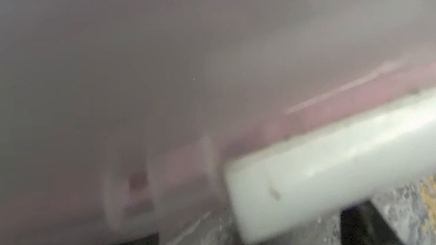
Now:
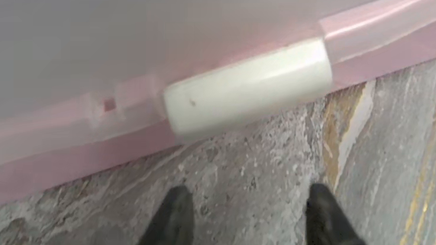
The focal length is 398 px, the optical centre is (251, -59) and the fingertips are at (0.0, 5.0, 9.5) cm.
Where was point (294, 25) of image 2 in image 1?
[422, 54]
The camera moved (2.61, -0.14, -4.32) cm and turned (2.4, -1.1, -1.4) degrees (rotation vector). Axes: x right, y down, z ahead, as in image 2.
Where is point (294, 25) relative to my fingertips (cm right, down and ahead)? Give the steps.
Same point in image 1: (422, 54)
Lens distortion: small
With the camera's turn undone = (422, 54) rotated by (-2.4, 1.1, 1.4) degrees = (430, 78)
Parallax in x = 430 - 294 = 136 px
Pixels from centre = 430 - 251 = 179 px
Depth = (focal length · move right - pixels from centre · move ahead) / parallax = (398 · 2.61 - 179 · (-4.32)) / 136 = (1038.78 - (-773.28)) / 136 = 1812.06 / 136 = 13.3 cm
Right of the camera ≈ 1.4 cm
Down from the camera ≈ 2.6 cm
Offset = (right, down, depth) - fingertips = (1.4, 2.6, 13.3) - (0.0, 5.0, 9.5) = (1.4, -2.4, 3.8) cm
Would closing now pinch that exact spot? no
